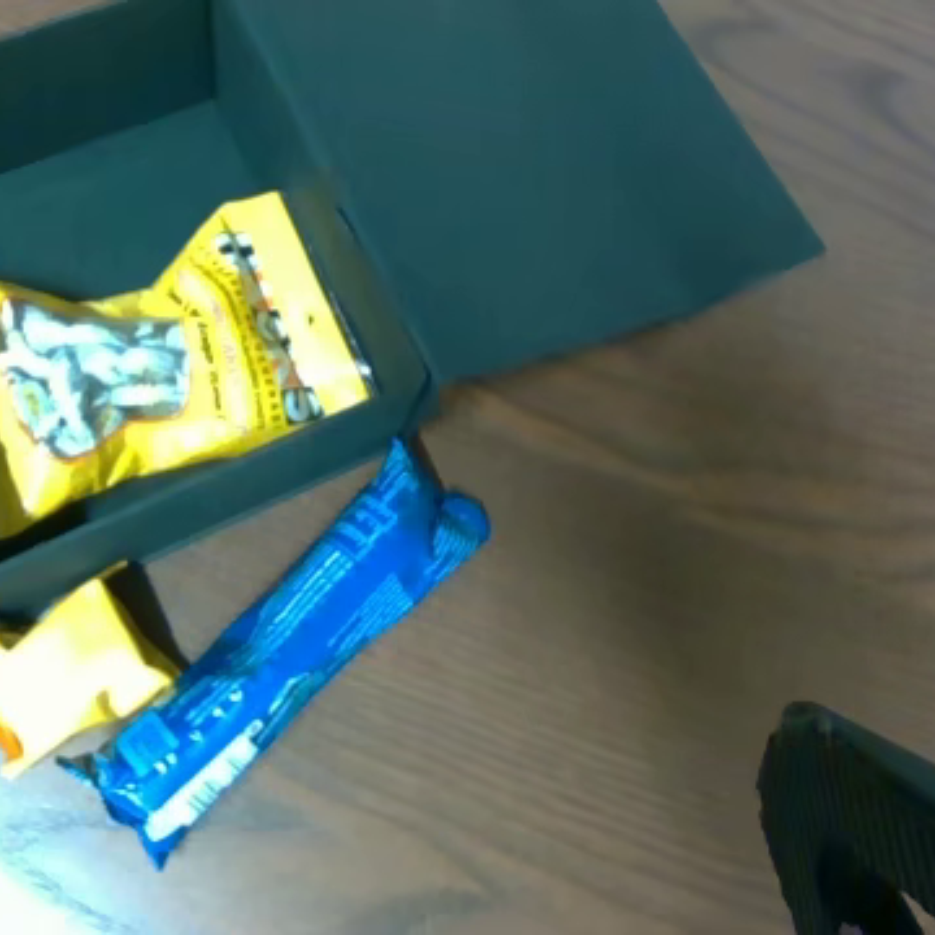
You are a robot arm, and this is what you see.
Q: Is the blue packet at (411, 531) left or right of the gripper, and by how much?
A: Right: 2.2 cm.
Q: Does reaching the small yellow packet at (63, 679) mean moving the hand left or right?
A: Left.
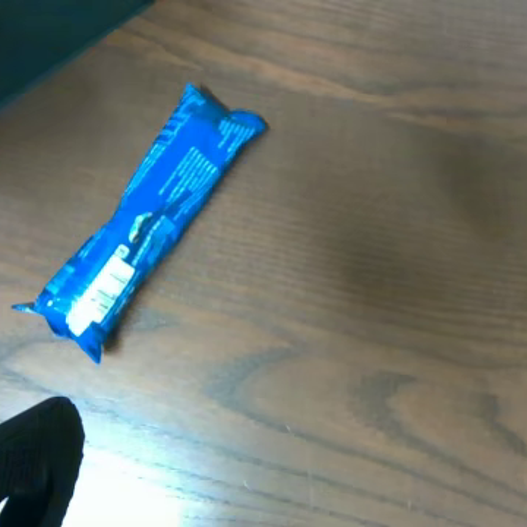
Q: Is the blue packet at (207, 132) left or right of the gripper, and by how much?
A: Left: 5.8 cm.
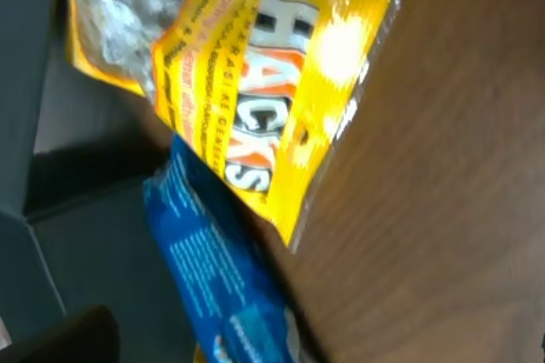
Q: Is the blue packet at (242, 316) left or right of the gripper, and by how much?
A: Left: 4.1 cm.
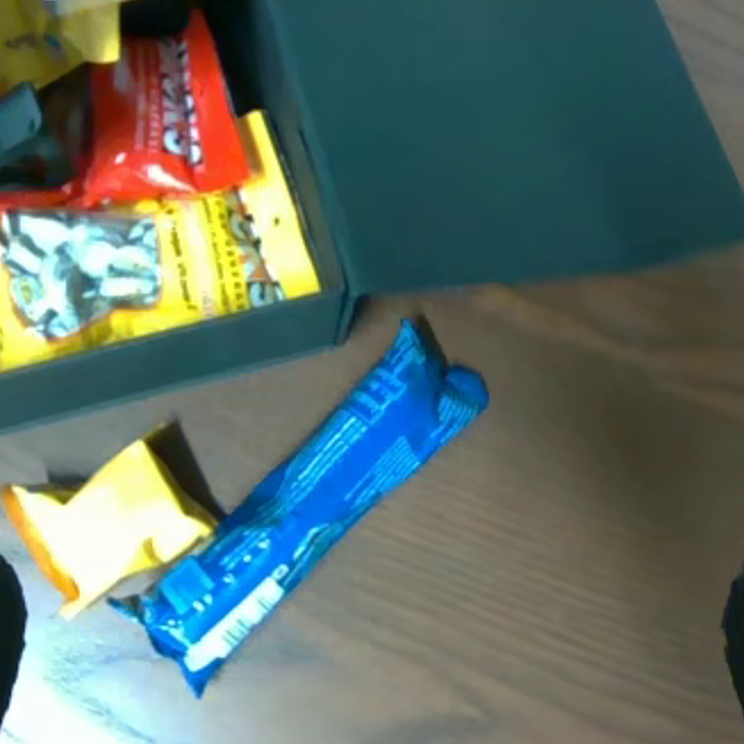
Q: Is the small yellow packet at (105, 531) left or right of the gripper, and by how much?
A: Left: 10.8 cm.
